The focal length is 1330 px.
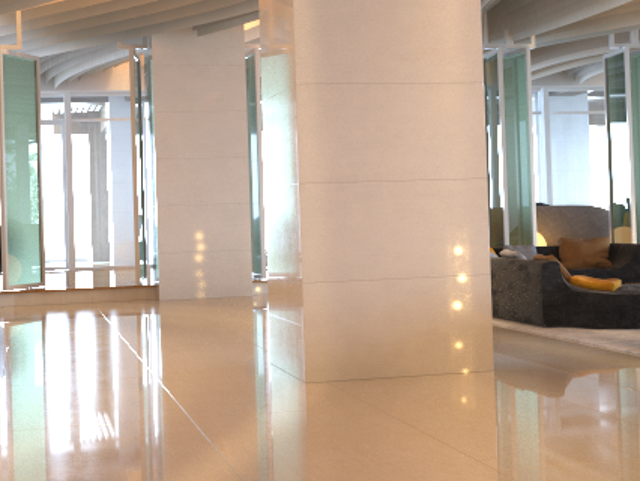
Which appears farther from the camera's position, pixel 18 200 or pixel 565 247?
pixel 18 200

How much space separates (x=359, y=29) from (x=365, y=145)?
0.74m

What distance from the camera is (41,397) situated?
818 cm

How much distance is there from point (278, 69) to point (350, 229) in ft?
4.12

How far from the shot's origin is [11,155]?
17.9 m

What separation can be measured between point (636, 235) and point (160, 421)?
13.7 metres

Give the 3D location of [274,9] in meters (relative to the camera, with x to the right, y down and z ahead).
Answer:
(-0.31, -1.56, 8.98)

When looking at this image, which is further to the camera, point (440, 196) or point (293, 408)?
point (440, 196)

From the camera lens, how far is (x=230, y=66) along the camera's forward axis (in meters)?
17.9

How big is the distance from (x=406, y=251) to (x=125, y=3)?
934cm

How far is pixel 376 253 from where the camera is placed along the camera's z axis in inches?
334

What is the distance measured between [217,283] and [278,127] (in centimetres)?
912

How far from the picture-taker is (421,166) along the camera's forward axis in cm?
854

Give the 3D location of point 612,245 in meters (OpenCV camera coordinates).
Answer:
(3.55, 0.06, 16.10)

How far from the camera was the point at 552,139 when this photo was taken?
27.1m

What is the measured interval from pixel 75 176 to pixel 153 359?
15441 mm

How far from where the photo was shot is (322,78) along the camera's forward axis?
839 cm

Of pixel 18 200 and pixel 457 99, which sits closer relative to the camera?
pixel 457 99

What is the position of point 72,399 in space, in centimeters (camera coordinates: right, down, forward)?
(-147, 94, 805)

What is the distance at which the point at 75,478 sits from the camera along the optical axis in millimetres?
5534

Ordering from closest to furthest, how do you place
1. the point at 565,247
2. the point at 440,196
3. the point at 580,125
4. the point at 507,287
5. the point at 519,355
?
the point at 440,196 → the point at 519,355 → the point at 507,287 → the point at 565,247 → the point at 580,125

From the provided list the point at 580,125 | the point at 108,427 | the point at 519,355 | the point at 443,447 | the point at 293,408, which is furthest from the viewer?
the point at 580,125

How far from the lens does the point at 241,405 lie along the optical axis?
7.52 metres
